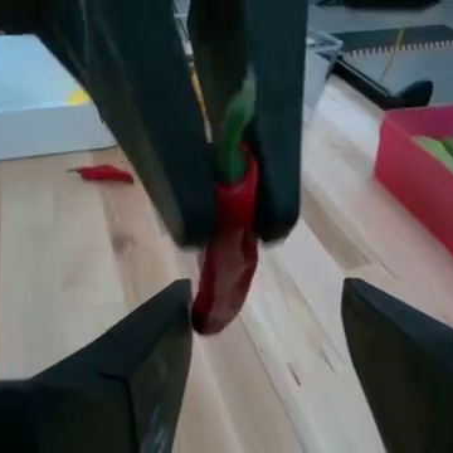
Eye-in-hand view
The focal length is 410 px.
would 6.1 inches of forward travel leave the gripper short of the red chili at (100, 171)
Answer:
Yes
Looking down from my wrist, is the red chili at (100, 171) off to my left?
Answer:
Yes
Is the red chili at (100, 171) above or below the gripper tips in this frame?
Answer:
Above
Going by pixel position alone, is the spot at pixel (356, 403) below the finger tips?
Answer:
Yes
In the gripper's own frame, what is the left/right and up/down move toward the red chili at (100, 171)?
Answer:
Left: 5.5 inches, down: 1.3 inches
